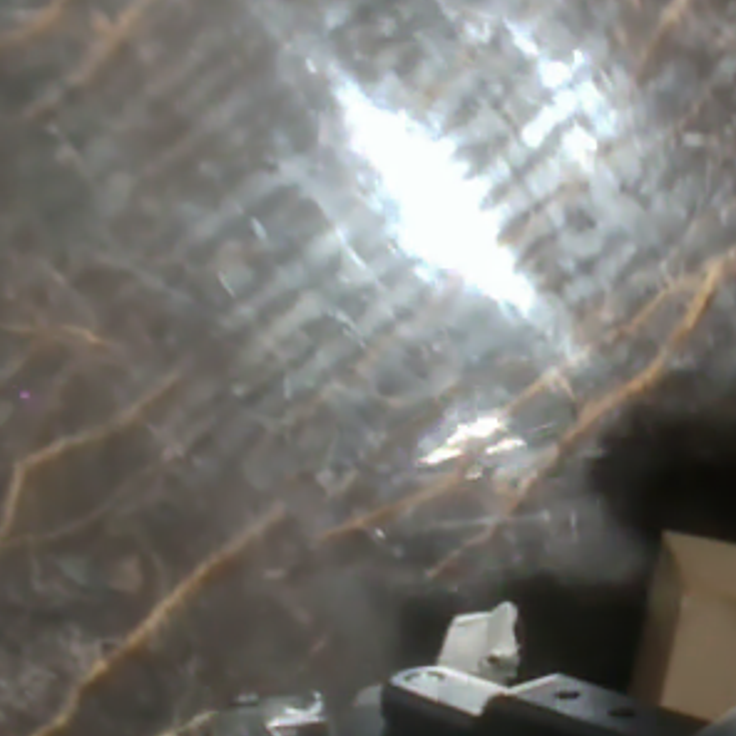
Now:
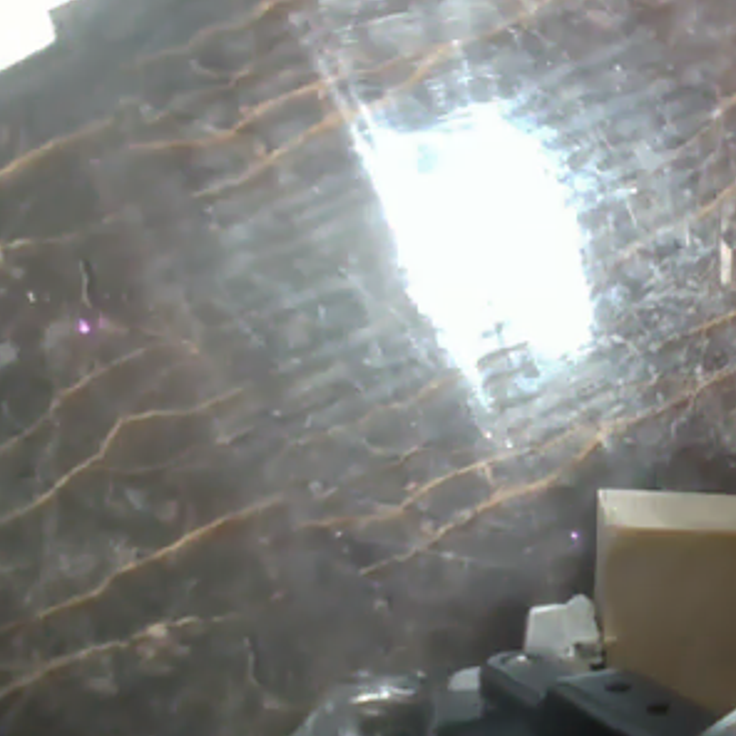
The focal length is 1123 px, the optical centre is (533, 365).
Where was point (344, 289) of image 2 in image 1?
[280, 186]
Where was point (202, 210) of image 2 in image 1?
[43, 133]
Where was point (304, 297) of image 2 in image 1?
[230, 218]
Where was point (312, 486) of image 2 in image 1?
[320, 477]
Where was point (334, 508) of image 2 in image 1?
[362, 499]
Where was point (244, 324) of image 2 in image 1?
[154, 278]
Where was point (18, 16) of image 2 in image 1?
out of view
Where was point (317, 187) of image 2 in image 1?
[196, 52]
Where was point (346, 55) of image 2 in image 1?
out of view
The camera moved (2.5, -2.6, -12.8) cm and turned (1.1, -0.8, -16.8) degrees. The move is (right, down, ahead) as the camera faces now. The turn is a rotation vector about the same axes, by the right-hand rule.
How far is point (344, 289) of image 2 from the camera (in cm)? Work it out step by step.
Match in image 1: (280, 186)
Lens distortion: small
Without the rotation = (280, 186) rotated by (-1.1, 0.8, 16.8) degrees = (356, 145)
Disparity in y = 145 - 289 = -144 px
Pixels from centre = 145 - 365 = -220 px
Depth = (focal length * move down - pixels from centre * move ahead) / disparity = (1123 * (-2.6) - (-220) * (-12.8)) / (-144) = (-2919.8 - 2816) / (-144) = -5735.8 / (-144) = 39.8 cm
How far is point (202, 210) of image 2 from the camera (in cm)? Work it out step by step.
Match in image 1: (43, 133)
Lens distortion: small
Without the rotation = (43, 133) rotated by (-1.1, 0.8, 16.8) degrees = (147, 28)
Disparity in y = 28 - 210 = -182 px
Pixels from centre = 28 - 365 = -337 px
Depth = (focal length * move down - pixels from centre * move ahead) / disparity = (1123 * (-2.6) - (-337) * (-12.8)) / (-182) = (-2919.8 - 4313.6) / (-182) = -7233.4 / (-182) = 39.7 cm
